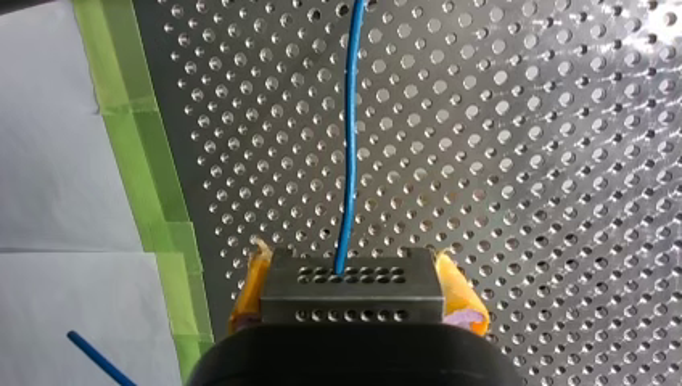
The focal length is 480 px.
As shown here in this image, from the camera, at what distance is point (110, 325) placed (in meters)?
0.46

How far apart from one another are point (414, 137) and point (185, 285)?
236mm

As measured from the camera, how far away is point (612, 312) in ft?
1.18

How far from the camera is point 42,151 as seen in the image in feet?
1.35

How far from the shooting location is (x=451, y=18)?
0.32 meters

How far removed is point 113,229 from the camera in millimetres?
421

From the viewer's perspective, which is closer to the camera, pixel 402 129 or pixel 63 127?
pixel 402 129

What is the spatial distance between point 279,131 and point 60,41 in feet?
0.61

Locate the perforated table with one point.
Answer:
[521, 161]

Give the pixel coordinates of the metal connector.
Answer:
(351, 304)

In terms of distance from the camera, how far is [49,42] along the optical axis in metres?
0.38

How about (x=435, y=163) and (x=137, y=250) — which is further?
(x=137, y=250)

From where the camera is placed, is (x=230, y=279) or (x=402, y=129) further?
(x=230, y=279)

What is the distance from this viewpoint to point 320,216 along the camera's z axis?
38.1 cm

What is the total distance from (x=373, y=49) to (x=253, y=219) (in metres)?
0.16

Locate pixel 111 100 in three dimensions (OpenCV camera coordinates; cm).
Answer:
(-18.2, -8.4, 38.4)

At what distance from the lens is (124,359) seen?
0.47 m

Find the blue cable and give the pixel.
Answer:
(349, 145)

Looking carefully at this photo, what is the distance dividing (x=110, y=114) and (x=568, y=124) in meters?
0.34

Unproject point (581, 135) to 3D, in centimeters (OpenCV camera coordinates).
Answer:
(16.0, -4.8, 32.8)
